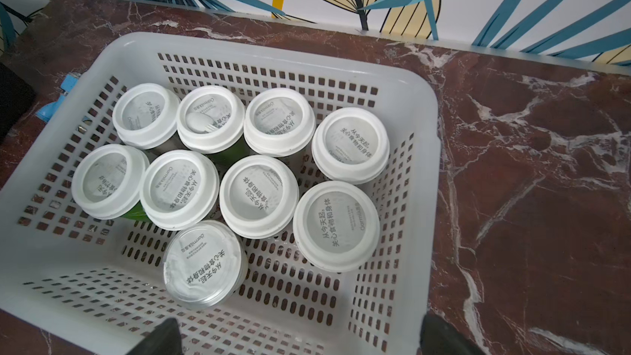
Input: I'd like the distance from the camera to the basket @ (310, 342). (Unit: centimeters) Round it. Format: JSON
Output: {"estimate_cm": 23}
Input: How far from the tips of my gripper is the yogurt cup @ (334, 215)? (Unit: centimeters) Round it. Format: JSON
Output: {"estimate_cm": 13}
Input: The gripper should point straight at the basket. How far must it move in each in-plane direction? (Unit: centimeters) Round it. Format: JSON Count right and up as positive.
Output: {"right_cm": 1, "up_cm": -13}
